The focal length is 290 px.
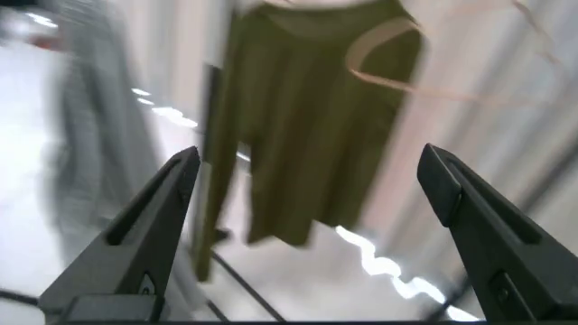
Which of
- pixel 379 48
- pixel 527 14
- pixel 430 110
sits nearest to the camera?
pixel 379 48

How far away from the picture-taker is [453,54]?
0.98 meters

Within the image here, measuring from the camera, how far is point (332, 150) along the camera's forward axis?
0.66 meters

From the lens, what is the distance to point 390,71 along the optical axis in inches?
24.39

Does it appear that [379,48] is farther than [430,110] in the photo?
No

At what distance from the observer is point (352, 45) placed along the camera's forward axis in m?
0.57

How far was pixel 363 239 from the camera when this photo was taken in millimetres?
1411

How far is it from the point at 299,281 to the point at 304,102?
818mm

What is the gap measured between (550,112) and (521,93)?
9.8 centimetres

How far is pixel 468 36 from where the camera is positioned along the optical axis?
3.108 ft

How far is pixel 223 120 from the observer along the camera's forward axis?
0.60 meters

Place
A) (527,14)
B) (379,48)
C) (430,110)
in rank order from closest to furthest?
(379,48) → (527,14) → (430,110)

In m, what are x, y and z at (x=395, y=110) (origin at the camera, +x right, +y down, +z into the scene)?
(0.248, -0.122, 0.664)

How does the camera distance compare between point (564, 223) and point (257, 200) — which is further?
point (564, 223)

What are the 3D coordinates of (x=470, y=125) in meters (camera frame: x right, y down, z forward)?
(0.645, -0.137, 1.009)

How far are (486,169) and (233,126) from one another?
35.64 inches

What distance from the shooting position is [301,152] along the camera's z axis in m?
0.65

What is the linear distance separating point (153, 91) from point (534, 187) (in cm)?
206.9

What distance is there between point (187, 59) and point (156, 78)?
333 mm

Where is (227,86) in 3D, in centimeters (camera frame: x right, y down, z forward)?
(-11.5, -15.1, 56.5)

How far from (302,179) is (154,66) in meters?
1.64

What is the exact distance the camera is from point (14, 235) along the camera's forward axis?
1015 mm
